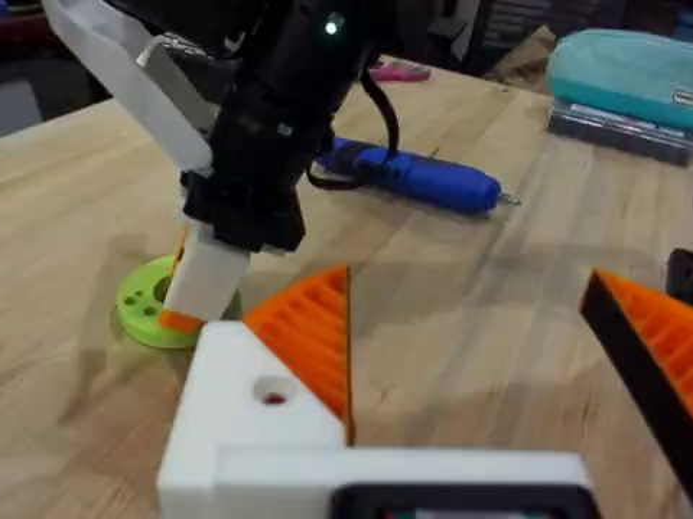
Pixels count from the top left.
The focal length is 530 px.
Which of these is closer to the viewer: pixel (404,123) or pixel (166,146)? I'd say pixel (166,146).
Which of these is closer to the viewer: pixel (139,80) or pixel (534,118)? I'd say pixel (139,80).
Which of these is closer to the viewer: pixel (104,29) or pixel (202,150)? I'd say pixel (104,29).
